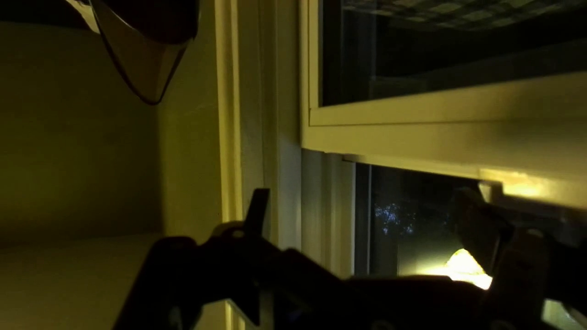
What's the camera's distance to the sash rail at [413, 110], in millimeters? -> 172 mm
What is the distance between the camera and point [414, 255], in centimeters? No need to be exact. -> 30 cm
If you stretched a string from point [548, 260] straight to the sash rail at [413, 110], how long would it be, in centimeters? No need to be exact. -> 10 cm
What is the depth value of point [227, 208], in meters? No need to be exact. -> 0.33 m
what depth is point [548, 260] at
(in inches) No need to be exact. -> 4 in
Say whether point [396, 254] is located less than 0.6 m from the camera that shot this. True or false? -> True
